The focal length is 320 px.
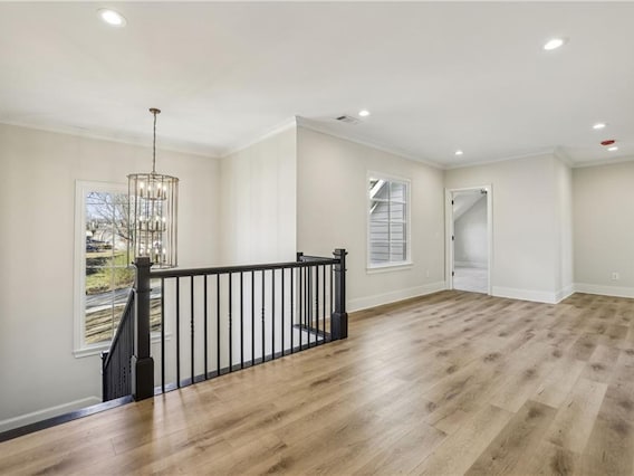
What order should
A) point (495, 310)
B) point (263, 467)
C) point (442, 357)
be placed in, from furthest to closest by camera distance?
1. point (495, 310)
2. point (442, 357)
3. point (263, 467)

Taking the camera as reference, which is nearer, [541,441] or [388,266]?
[541,441]

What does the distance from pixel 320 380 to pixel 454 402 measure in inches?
37.6

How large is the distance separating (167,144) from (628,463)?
5742 mm

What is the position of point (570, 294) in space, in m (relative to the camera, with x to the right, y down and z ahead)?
(4.85, 1.08, 6.36)

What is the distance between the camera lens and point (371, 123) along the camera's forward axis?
13.9 feet

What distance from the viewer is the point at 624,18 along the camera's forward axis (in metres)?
2.27

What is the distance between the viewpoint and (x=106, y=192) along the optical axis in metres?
4.48

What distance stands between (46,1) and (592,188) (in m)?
8.48

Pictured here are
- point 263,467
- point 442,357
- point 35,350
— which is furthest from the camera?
point 35,350

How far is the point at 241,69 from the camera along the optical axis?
2815mm

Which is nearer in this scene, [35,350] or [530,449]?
[530,449]

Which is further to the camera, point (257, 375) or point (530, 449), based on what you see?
point (257, 375)

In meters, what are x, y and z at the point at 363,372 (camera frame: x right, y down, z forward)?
(0.38, 1.12, 2.69)

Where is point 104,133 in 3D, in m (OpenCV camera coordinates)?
(-2.98, -1.46, 4.35)

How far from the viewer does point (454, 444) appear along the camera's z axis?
70.5 inches

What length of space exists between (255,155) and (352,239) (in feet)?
6.35

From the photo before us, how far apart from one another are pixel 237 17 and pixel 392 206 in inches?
165

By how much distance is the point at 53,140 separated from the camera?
4.03 metres

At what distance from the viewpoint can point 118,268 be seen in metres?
4.61

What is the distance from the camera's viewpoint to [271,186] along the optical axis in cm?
448

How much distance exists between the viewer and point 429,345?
3.36 metres

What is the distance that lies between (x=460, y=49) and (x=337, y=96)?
1243 mm
